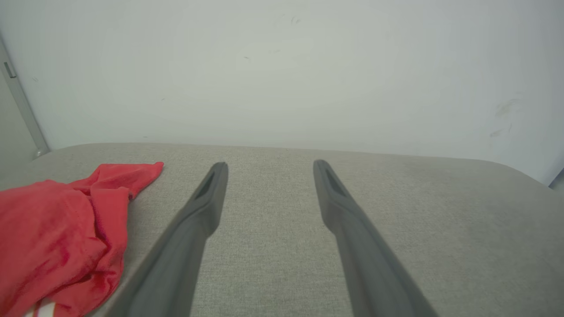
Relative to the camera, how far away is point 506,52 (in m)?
0.570

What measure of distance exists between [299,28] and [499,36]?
21.81 inches

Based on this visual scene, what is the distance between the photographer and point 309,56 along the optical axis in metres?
0.525

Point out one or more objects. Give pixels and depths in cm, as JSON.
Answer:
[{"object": "garment", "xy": [57, 234], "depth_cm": 17.6}]

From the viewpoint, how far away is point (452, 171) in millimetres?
448

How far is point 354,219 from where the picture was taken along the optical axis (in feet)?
0.232

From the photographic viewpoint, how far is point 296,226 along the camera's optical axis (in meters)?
0.265

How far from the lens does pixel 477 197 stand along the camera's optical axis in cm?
36.6

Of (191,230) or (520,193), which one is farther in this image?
(520,193)

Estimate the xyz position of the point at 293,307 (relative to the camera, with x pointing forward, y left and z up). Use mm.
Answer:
(189, -11, -139)

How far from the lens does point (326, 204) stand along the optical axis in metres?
0.083

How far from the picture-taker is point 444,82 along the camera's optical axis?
23.43 inches

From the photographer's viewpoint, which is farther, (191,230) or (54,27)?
(54,27)

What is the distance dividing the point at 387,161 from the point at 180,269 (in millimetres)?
470

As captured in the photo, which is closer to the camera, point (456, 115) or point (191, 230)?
point (191, 230)

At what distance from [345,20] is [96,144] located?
60.3cm

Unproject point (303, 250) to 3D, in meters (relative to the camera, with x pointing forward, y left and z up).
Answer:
(0.237, -0.026, -0.109)

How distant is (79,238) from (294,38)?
0.514 m
